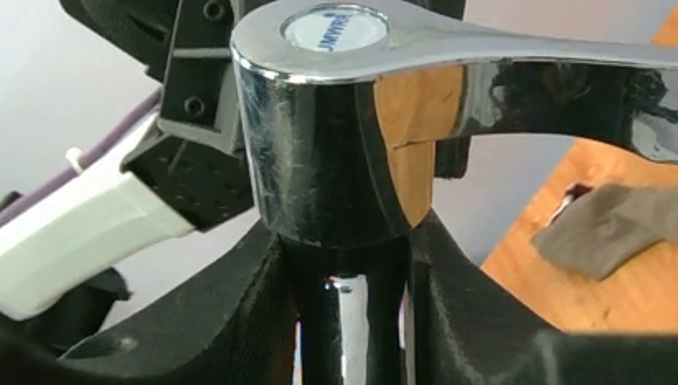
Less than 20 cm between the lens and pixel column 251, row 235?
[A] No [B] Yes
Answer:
[B]
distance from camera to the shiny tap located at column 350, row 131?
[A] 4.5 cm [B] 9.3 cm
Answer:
[B]
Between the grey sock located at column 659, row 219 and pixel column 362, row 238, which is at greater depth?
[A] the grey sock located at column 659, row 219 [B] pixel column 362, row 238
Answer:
[A]
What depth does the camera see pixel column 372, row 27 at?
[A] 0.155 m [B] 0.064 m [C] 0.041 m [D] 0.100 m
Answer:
[D]
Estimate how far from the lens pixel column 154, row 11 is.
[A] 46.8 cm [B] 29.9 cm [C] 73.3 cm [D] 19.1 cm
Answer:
[B]
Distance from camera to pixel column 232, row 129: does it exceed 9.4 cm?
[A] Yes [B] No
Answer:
[A]
